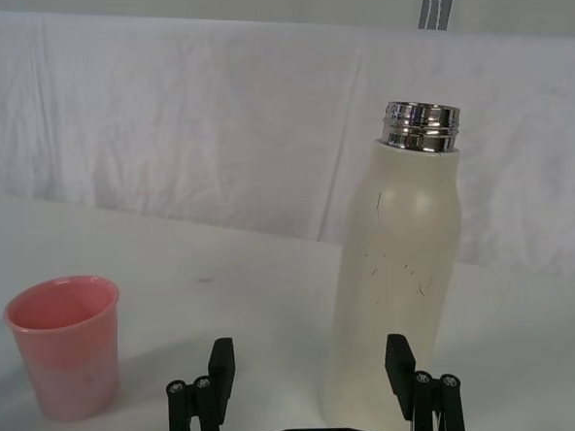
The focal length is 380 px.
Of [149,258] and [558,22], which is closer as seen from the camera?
[149,258]

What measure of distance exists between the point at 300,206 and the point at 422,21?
0.43 meters

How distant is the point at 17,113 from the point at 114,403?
651 millimetres

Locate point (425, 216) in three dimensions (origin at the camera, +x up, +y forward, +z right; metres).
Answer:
(-0.001, 0.194, 0.071)

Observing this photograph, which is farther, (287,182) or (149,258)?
(287,182)

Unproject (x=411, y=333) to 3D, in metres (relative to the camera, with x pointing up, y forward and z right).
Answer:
(-0.068, 0.216, 0.071)

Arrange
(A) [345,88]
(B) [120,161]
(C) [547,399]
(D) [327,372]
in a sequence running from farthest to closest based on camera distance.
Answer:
(B) [120,161] → (A) [345,88] → (C) [547,399] → (D) [327,372]

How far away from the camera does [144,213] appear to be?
0.72 m

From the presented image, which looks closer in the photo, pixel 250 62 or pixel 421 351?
pixel 421 351

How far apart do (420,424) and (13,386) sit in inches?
12.38

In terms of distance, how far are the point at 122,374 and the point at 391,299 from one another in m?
0.23

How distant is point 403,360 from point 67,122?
738 millimetres

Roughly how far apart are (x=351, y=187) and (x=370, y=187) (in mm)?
403

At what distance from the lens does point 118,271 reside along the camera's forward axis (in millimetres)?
468

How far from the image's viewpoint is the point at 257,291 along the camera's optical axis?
44.0 centimetres

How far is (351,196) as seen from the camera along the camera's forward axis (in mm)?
613

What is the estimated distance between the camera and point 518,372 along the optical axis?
13.15 inches

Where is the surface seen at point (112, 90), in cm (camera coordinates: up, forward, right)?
(21.2, 65.7, -29.7)

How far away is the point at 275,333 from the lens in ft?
1.22

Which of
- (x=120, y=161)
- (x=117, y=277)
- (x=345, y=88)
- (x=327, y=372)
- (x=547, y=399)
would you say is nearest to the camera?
(x=327, y=372)

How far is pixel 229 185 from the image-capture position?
65.9 cm

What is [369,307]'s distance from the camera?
218 mm

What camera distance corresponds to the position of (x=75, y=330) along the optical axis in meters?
0.24
